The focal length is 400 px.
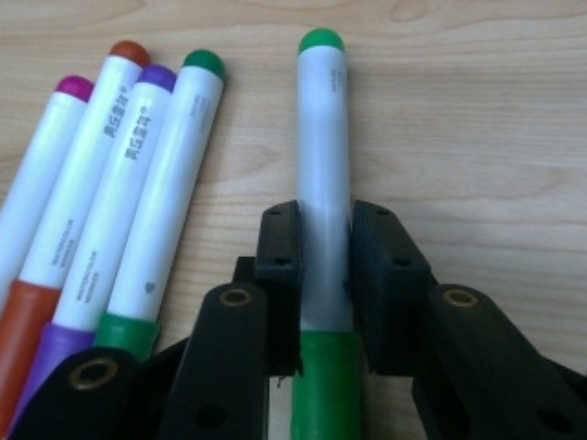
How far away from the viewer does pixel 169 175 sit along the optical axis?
120mm

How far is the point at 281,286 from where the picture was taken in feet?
0.245

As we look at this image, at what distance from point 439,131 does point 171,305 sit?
9.8 cm

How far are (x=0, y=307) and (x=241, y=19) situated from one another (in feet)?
0.419

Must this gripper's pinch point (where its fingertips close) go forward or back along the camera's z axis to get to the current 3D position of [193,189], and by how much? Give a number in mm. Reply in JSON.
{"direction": "forward", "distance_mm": 21}

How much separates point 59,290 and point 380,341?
0.325ft

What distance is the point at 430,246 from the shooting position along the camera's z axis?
11.3 cm

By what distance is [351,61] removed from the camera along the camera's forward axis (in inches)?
5.24

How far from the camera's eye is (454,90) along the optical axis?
0.123m

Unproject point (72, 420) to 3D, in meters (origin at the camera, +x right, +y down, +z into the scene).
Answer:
(-0.028, 0.025, 0.049)

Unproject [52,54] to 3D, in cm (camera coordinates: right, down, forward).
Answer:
(-10.1, -6.9, 16.3)

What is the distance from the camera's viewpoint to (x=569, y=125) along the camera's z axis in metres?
0.114

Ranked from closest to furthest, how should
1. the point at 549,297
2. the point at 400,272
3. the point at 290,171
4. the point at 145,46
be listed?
1. the point at 400,272
2. the point at 549,297
3. the point at 290,171
4. the point at 145,46

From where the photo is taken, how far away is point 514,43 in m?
0.123

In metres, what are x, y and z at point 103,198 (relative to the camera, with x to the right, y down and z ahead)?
(-0.059, -0.007, 0.122)

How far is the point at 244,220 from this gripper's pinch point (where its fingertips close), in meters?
0.027

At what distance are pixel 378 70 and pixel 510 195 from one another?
0.185 ft

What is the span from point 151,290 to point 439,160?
92 millimetres

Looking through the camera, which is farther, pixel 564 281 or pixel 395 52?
pixel 395 52

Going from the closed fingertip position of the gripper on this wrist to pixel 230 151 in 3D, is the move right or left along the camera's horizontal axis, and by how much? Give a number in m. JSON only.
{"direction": "left", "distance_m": 0.028}

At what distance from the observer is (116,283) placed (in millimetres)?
115

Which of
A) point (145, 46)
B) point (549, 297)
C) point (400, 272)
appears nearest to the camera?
point (400, 272)

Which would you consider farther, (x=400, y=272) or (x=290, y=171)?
(x=290, y=171)

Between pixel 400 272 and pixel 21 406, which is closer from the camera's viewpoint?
pixel 400 272

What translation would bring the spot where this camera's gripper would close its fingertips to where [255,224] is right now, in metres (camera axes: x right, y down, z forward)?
(-0.018, -0.005, 0.013)

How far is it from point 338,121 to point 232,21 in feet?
0.248

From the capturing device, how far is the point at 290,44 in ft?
0.459
